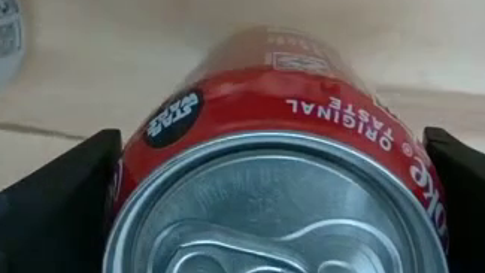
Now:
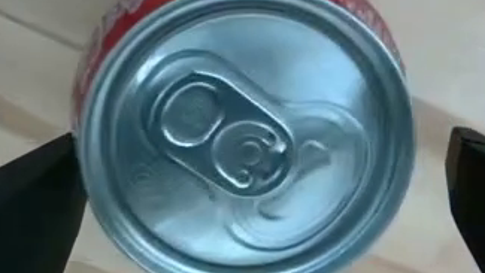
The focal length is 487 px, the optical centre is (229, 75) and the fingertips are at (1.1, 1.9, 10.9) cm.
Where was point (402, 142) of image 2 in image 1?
[425, 235]
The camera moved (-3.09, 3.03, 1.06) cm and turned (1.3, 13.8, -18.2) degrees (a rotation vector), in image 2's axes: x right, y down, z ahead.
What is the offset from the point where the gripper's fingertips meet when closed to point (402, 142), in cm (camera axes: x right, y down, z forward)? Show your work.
In image 1: (425, 235)
Lens distortion: small
With the camera's turn undone = (425, 235) rotated by (-1.3, -13.8, 18.2) degrees = (244, 272)
Shift in x = 244 - 402 = -158 px
Pixels from centre = 244 - 229 = 15 px
Depth = (focal length × move right - pixels from centre × move ahead) / shift = (487 × (-3.09) - 15 × 1.06) / (-158) = (-1504.83 - 15.9) / (-158) = -1520.73 / (-158) = 9.6 cm
Right of the camera = (x - centre x) × depth / focal length = (402 - 229) × 9.6 / 487 = 3.4 cm
Down from the camera = (y - centre y) × depth / focal length = (142 - 75) × 9.6 / 487 = 1.3 cm
Offset = (right, down, depth) - fingertips = (3.4, 1.3, 9.6) - (1.1, 1.9, 10.9) = (2.3, -0.6, -1.3) cm
Between the fingers? maybe
